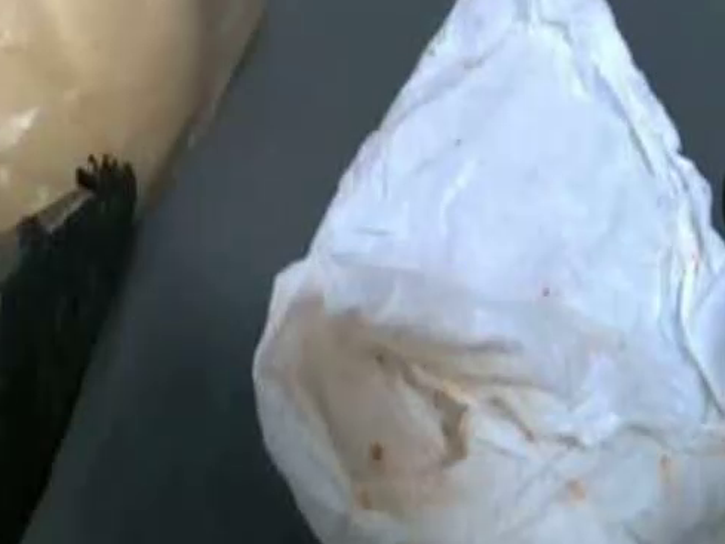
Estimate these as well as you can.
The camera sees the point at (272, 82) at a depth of 0.147 m.
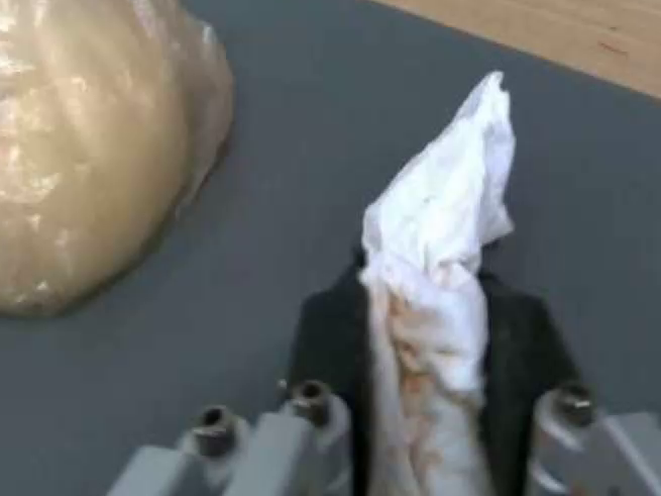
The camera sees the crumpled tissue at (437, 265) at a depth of 0.106 m.
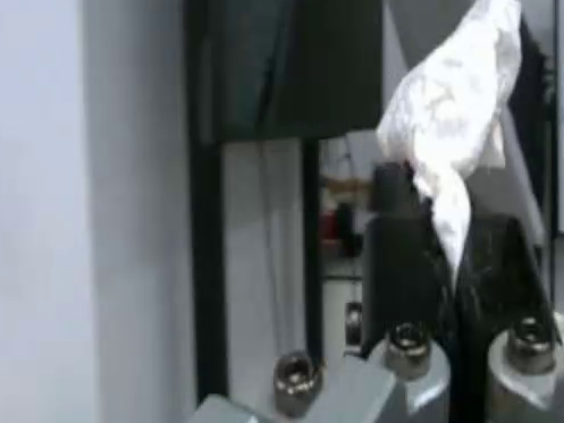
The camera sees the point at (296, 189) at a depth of 1.400 m.
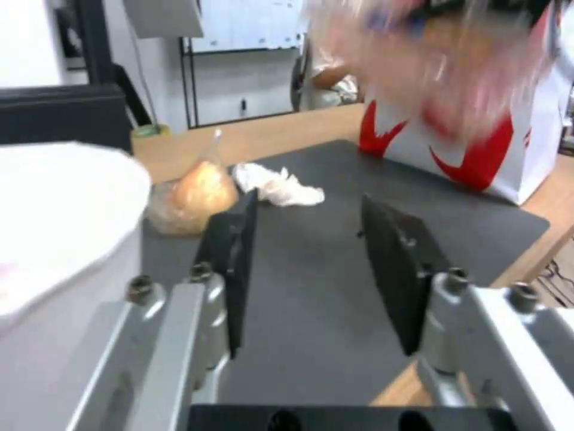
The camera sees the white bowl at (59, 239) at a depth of 0.261 m.
